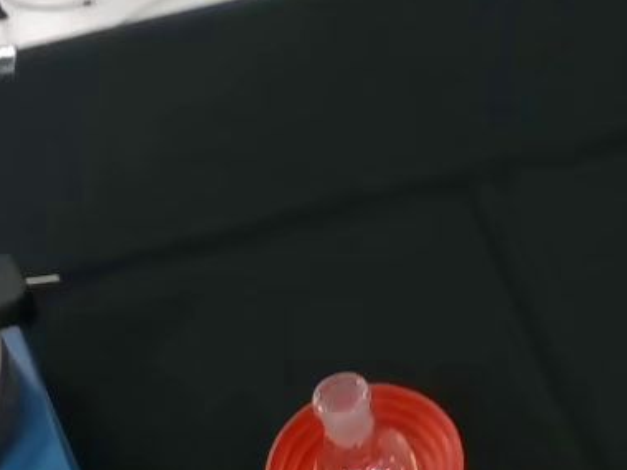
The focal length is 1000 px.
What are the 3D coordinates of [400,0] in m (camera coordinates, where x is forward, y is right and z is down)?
(0.892, 0.078, -0.211)

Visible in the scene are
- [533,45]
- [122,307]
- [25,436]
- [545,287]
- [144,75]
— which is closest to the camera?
[25,436]

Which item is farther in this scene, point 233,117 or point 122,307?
point 233,117

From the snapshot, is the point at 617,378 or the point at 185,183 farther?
the point at 185,183

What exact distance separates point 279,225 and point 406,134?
0.13 metres

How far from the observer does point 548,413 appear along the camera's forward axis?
21.31 inches

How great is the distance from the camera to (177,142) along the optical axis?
0.79m

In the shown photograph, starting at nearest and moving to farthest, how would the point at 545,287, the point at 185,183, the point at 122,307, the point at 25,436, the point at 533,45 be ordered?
1. the point at 25,436
2. the point at 545,287
3. the point at 122,307
4. the point at 185,183
5. the point at 533,45

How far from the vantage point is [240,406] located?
58.2 cm

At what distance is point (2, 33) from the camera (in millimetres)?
2512

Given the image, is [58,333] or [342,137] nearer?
[58,333]

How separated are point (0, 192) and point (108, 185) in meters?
0.08

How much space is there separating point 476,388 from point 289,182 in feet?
0.76

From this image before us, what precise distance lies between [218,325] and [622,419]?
0.25m

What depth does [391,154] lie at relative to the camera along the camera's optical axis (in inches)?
28.70

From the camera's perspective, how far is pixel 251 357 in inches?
23.94

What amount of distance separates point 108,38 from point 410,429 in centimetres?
56.1

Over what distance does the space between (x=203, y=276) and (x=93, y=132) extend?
21.2 centimetres

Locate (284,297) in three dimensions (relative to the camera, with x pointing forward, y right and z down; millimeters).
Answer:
(641, -18, 40)

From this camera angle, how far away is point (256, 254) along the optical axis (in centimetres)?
67.5

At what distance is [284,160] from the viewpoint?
74.6 centimetres

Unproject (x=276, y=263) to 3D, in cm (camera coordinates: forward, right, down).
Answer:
(66.5, -2.4, 1.8)

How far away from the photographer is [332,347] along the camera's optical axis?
60.2 cm
